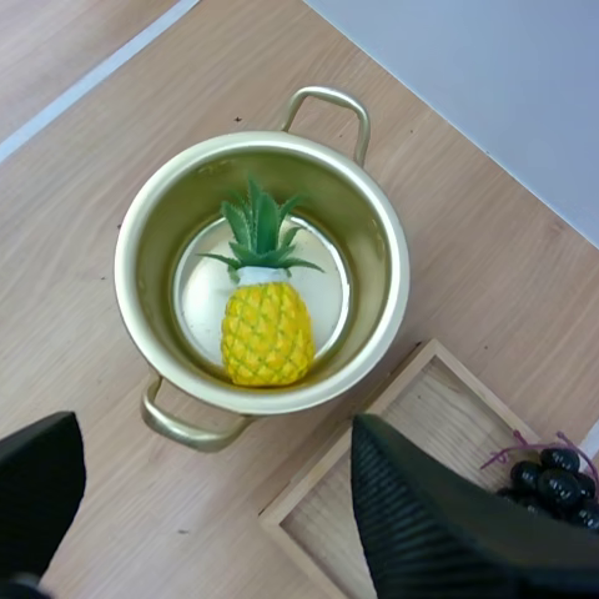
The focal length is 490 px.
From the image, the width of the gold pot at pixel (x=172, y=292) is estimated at 16.3cm.
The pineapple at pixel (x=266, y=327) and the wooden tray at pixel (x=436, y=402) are 13.0cm apart.
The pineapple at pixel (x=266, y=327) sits 27.7cm from the camera.
